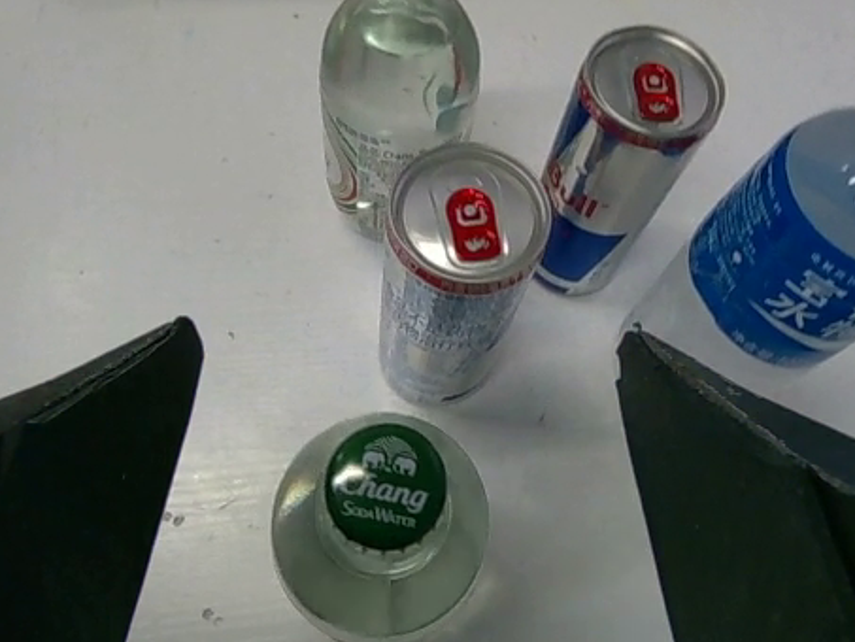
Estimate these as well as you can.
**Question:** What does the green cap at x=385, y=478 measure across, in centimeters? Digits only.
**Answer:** 2.6

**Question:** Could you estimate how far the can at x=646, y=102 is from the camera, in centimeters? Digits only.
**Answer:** 26.0

